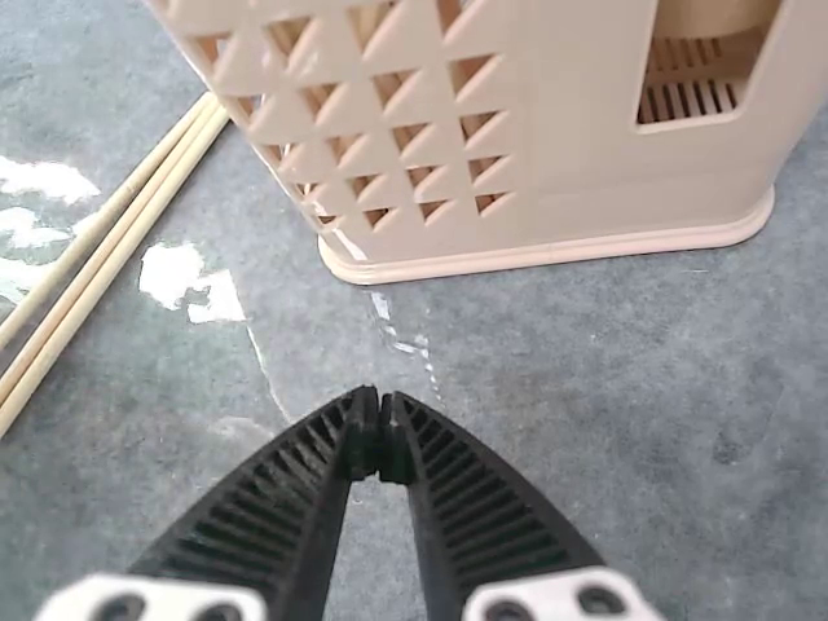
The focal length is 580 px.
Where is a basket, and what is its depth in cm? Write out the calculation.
Position in the image: (582, 170)
Opposite edges: (251, 142), (796, 142)
Apparent size = 796 - 251 = 545 px
Actual size: about 13.0 cm
Depth = focal length * actual size / apparent size = 580 * 13.0 / 545 = 13.8 cm
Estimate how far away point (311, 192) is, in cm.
15.3
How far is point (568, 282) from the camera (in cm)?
18.5
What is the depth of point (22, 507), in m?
0.188
